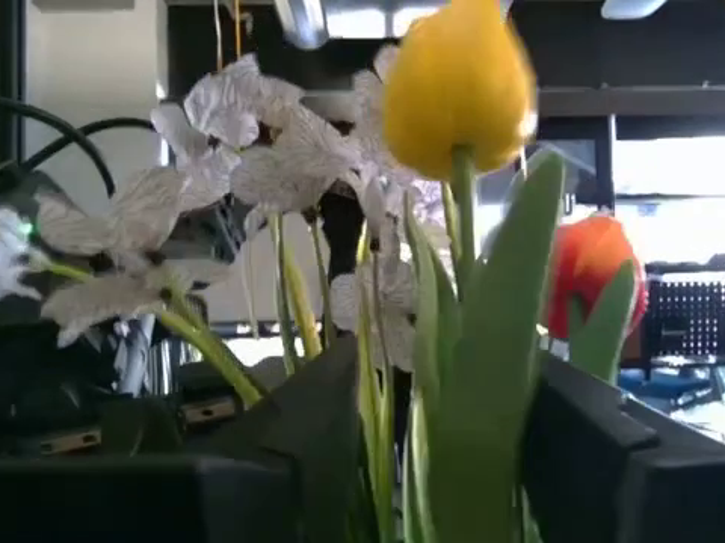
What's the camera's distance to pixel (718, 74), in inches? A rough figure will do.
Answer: Roughly 128 inches.
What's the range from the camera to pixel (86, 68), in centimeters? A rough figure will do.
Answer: Roughly 320 centimeters.
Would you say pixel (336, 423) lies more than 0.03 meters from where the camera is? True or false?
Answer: True.
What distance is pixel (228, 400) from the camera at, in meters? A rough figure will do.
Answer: Roughly 0.28 meters.
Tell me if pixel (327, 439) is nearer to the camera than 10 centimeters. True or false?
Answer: True.
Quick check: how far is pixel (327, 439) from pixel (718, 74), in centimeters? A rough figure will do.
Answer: Roughly 429 centimeters.
